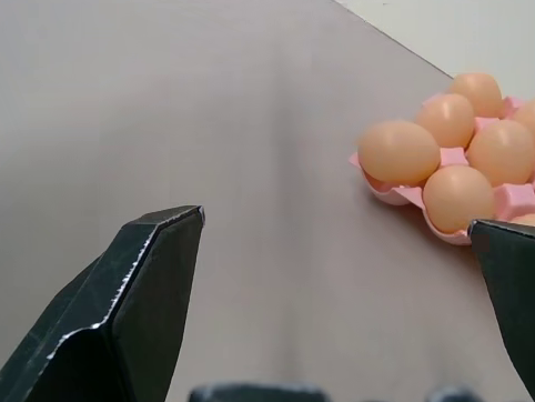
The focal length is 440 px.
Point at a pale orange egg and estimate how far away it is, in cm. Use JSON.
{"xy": [503, 151], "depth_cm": 26.4}
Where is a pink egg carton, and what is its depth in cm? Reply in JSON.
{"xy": [515, 199], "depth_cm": 24.7}
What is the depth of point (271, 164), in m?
0.309
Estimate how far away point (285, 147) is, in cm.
32.2
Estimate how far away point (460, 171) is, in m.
0.253
